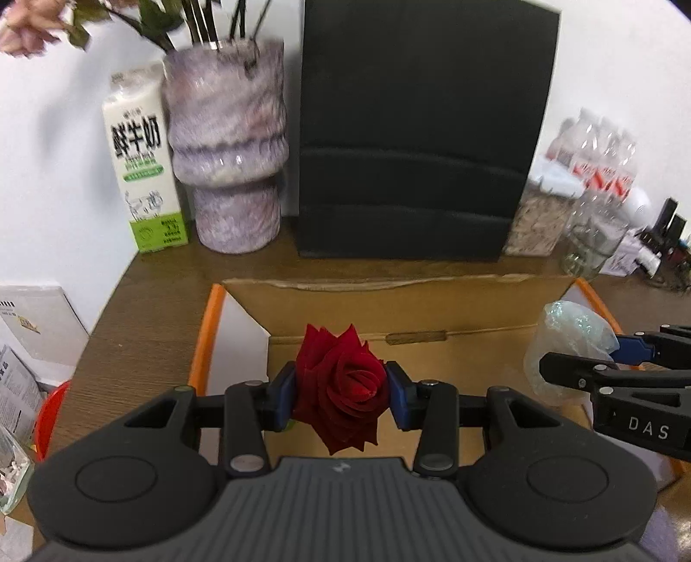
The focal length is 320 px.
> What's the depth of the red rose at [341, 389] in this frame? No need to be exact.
13cm.
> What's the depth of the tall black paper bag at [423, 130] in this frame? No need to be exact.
29cm.
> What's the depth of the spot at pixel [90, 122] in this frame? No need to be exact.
32cm.
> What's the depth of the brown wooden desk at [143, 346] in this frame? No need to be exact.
26cm.
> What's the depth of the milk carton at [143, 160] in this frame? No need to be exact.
29cm.
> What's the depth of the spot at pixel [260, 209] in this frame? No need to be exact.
35cm.
